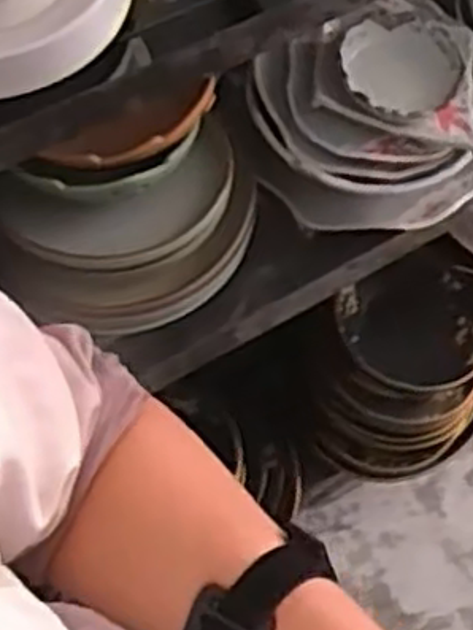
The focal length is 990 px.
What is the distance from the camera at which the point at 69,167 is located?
0.921 meters

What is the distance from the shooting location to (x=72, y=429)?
407 millimetres

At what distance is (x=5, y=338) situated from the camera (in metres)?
0.397

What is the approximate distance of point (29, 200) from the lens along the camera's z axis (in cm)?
93.6

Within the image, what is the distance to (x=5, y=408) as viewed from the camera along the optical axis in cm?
37.2

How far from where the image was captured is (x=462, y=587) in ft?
5.189

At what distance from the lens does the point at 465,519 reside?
1620mm

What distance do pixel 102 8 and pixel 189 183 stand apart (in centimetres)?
25.7

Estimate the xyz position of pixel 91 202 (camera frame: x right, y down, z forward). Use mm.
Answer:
(-137, -108, 936)

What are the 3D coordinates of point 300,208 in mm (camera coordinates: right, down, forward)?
(72, -120, 1094)

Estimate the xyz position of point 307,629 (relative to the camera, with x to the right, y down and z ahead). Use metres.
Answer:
(0.028, 0.120, 0.390)

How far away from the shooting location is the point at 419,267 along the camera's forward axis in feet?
4.691

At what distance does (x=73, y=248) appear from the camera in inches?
37.39
